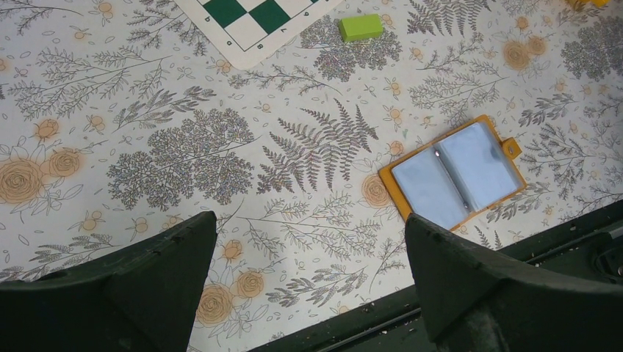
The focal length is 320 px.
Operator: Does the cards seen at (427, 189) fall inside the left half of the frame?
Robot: no
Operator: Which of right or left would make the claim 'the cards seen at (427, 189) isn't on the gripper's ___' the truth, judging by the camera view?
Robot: left
